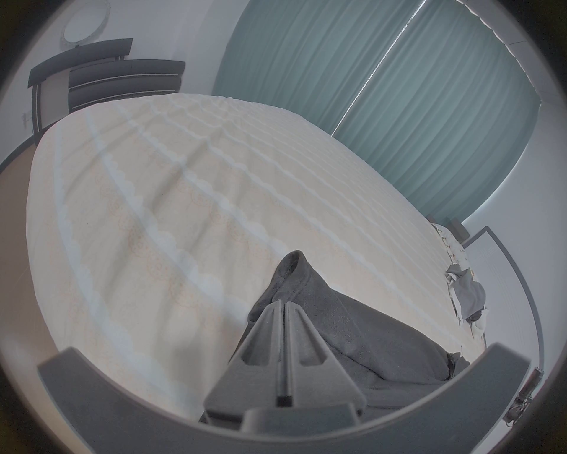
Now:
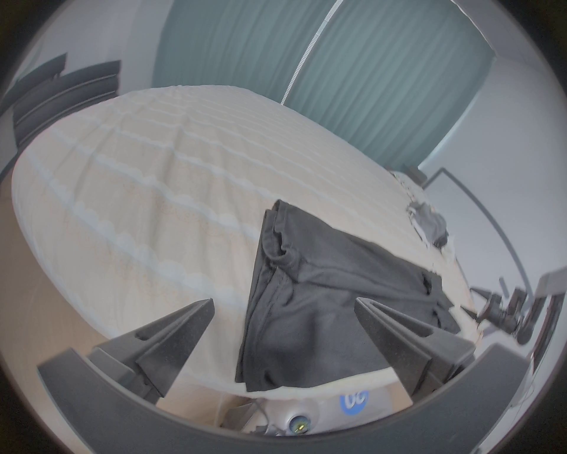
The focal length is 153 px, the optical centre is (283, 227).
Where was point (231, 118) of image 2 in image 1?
[270, 141]
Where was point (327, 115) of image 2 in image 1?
[377, 153]
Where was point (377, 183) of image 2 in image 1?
[420, 240]
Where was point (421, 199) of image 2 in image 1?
[461, 261]
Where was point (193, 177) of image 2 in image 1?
[191, 210]
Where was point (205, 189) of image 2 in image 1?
[199, 231]
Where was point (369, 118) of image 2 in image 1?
[419, 162]
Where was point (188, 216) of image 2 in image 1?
[160, 267]
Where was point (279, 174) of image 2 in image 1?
[309, 222]
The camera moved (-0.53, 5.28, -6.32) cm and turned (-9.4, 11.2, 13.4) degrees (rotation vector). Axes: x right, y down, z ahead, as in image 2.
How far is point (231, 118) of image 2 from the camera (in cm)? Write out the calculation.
Same point in image 1: (270, 141)
Lens distortion: too large to triangulate
Depth ≈ 36.7 cm
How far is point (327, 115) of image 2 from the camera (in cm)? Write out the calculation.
Same point in image 1: (377, 153)
Lens distortion: too large to triangulate
Depth ≈ 128.8 cm
